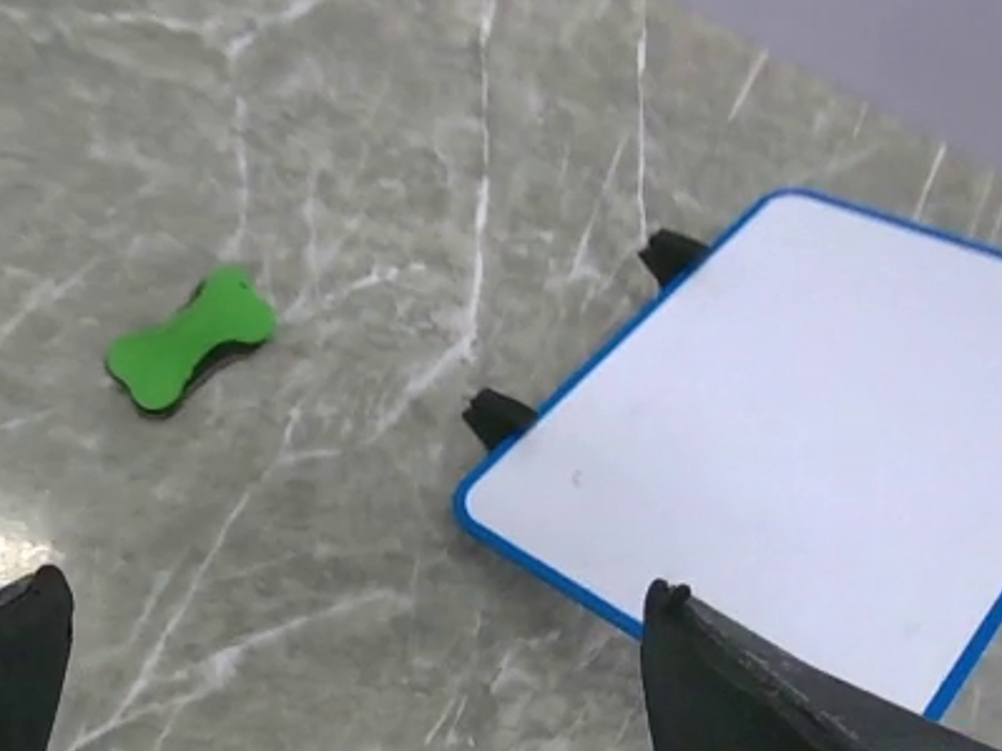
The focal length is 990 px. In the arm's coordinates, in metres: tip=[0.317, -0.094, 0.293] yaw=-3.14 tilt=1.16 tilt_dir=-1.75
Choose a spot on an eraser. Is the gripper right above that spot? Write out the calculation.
Eraser: pixel (192, 340)
Where the gripper would land: (112, 674)
Offset right in the image ≈ 0.019 m
Offset up in the image ≈ 0.141 m
Image right, in the arm's axes = (cos(yaw), sin(yaw)) = (cos(-3.14), sin(-3.14)) = (-1.000, -0.002)
Image up, in the arm's axes = (-sin(yaw), cos(yaw)) = (0.002, -1.000)
Move = offset right · image right + offset up · image up = 0.019 · (-1.000, -0.002) + 0.141 · (0.002, -1.000) = (-0.019, -0.141) m
Goal = tip + move = (0.317, -0.094) + (-0.019, -0.141) = (0.298, -0.235) m
Length of the move = √((-0.019)² + (-0.141)²) = 0.142 m
Lined up (within 0.02 m)? 0.142 ≥ 0.02, so no
